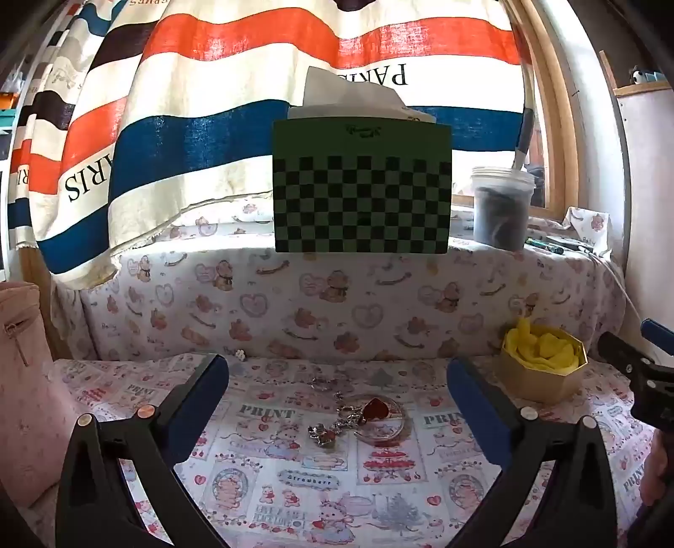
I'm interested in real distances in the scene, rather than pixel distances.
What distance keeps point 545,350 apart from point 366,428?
0.840 ft

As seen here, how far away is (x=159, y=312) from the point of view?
0.295 meters

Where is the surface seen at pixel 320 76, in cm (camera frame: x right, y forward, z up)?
(-1.7, 22.5, 23.0)

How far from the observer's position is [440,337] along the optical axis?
29.5 cm

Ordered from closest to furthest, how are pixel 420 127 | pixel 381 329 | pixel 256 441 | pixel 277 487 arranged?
pixel 277 487, pixel 256 441, pixel 420 127, pixel 381 329

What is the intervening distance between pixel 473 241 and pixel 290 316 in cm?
24.8

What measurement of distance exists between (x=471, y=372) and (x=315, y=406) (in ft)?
0.592

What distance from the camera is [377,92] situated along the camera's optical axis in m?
0.240

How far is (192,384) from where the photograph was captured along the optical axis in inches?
3.01

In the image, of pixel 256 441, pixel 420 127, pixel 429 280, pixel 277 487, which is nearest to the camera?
pixel 277 487

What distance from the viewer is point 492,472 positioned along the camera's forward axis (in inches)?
5.24

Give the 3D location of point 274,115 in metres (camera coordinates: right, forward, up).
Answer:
(-0.064, 0.225, 0.173)

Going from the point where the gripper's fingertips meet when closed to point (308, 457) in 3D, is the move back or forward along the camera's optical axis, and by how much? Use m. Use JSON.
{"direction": "forward", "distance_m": 0.038}

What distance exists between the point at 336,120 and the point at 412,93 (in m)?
0.159

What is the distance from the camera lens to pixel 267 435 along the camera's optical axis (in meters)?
0.188

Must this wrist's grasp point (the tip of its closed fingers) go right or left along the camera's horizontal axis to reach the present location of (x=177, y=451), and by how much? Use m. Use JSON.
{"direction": "left", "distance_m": 0.049}

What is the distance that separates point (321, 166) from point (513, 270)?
25.1 centimetres

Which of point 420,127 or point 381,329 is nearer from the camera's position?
point 420,127

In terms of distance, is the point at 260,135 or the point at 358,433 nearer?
the point at 358,433

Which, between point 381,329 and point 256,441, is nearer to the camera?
point 256,441

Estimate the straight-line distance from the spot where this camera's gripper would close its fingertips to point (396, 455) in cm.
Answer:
12.2

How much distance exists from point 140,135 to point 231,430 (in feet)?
0.906

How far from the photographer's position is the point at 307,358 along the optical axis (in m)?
0.307

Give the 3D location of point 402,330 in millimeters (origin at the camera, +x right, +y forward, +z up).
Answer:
(79, 294, -57)

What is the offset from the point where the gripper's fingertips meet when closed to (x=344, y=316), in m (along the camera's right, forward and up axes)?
(0.011, 0.160, -0.004)

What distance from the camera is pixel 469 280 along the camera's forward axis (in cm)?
27.1

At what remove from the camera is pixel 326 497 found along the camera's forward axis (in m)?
0.133
